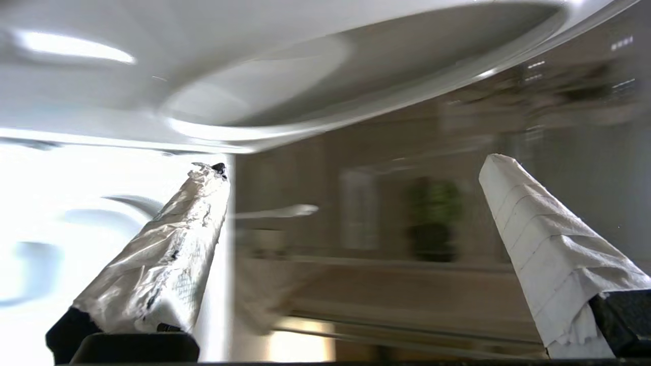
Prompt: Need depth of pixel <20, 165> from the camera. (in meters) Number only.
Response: 0.268

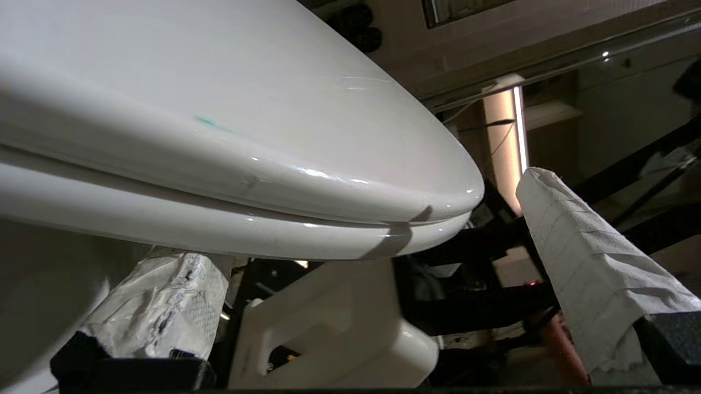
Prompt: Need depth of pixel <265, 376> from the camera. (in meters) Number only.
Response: 0.391

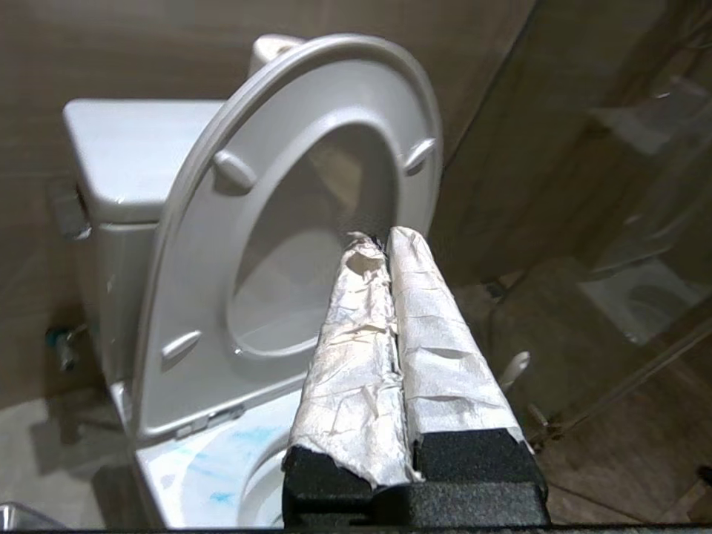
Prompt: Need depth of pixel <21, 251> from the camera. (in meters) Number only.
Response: 0.708

